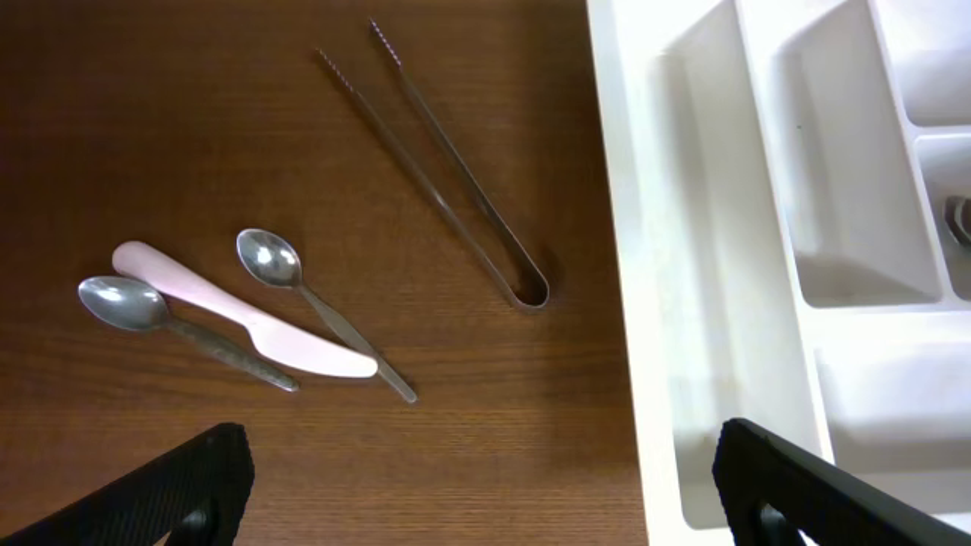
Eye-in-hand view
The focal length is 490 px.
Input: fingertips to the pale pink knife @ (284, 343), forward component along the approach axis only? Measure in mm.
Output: 169
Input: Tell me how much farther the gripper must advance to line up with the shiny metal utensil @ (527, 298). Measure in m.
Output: 0.192
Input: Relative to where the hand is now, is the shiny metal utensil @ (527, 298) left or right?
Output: right
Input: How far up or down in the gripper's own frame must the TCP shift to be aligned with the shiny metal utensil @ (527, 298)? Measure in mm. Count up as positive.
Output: -72
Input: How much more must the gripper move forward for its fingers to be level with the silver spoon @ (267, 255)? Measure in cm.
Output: 18.7
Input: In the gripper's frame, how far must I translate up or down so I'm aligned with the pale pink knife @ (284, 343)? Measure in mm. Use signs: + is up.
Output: -90
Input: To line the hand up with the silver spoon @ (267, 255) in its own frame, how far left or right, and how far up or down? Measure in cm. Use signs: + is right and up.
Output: (-12.6, -4.2)
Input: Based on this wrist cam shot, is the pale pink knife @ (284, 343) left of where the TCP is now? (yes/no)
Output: yes
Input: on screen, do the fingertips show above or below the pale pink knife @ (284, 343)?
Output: below
